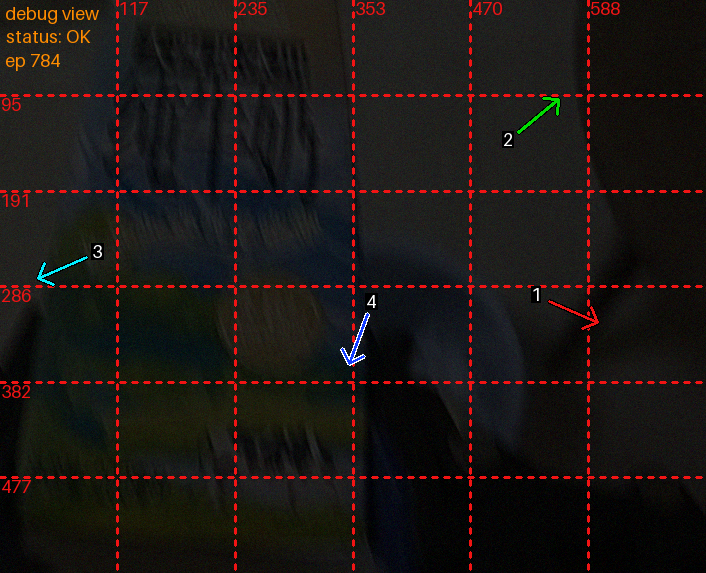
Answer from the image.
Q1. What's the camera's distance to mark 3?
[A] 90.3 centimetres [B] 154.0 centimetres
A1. [A] 90.3 centimetres

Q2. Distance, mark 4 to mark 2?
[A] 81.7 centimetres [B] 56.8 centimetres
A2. [A] 81.7 centimetres

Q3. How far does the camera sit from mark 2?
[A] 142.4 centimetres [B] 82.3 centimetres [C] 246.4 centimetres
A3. [B] 82.3 centimetres

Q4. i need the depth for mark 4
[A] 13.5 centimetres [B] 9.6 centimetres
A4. [B] 9.6 centimetres

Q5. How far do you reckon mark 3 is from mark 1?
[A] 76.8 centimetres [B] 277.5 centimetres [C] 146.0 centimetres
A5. [A] 76.8 centimetres

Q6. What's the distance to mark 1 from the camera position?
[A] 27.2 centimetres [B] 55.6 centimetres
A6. [B] 55.6 centimetres

